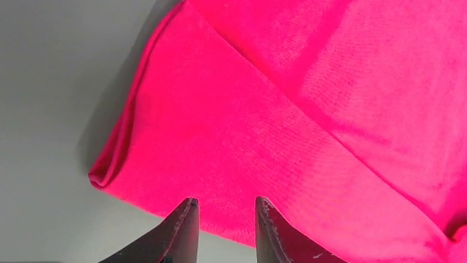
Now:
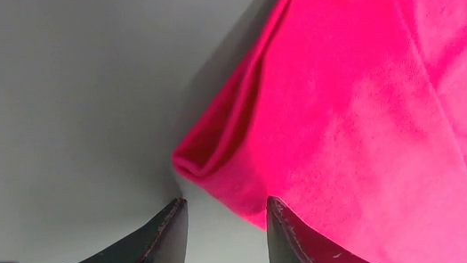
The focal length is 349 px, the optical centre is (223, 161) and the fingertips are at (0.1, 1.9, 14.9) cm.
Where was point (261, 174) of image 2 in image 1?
[157, 179]
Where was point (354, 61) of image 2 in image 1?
[214, 87]
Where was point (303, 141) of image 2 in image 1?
[190, 150]
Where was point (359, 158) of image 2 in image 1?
[245, 156]
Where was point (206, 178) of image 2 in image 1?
[108, 185]
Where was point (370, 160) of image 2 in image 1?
[258, 157]
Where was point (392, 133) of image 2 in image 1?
[270, 134]
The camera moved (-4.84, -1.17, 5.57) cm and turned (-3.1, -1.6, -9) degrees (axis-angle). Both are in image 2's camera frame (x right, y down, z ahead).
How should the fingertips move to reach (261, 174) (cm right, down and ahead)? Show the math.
In image 1: (157, 179)
Lens distortion: small
Corrected for the turn = (157, 179) rotated by (3.1, 1.6, 9) degrees = (167, 150)
Shift in x = 167 - 261 = -94 px
Pixels from centre = 167 - 223 = -56 px
Depth = (focal length * move right - pixels from centre * move ahead) / shift = (349 * (-4.84) - (-56) * 5.57) / (-94) = (-1689.16 - (-311.92)) / (-94) = -1377.24 / (-94) = 14.7 cm
Right of the camera = (x - centre x) * depth / focal length = (261 - 223) * 14.7 / 349 = 1.6 cm
Down from the camera = (y - centre y) * depth / focal length = (174 - 161) * 14.7 / 349 = 0.5 cm
From the fingertips = (right, down, depth) - fingertips = (1.6, 0.5, 14.7) - (0.1, 1.9, 14.9) = (1.5, -1.4, -0.2) cm
Between the fingers? maybe
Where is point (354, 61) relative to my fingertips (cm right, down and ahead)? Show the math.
In image 1: (214, 87)
Lens distortion: small
Corrected for the turn = (214, 87) rotated by (3.1, 1.6, 9) degrees = (237, 67)
Shift in x = 237 - 354 = -117 px
Pixels from centre = 237 - 223 = 14 px
Depth = (focal length * move right - pixels from centre * move ahead) / shift = (349 * (-4.84) - 14 * 5.57) / (-117) = (-1689.16 - 77.98) / (-117) = -1767.14 / (-117) = 15.1 cm
Right of the camera = (x - centre x) * depth / focal length = (354 - 223) * 15.1 / 349 = 5.7 cm
Down from the camera = (y - centre y) * depth / focal length = (61 - 161) * 15.1 / 349 = -4.3 cm
From the fingertips = (right, down, depth) - fingertips = (5.7, -4.3, 15.1) - (0.1, 1.9, 14.9) = (5.6, -6.2, 0.2) cm
Between the fingers? no
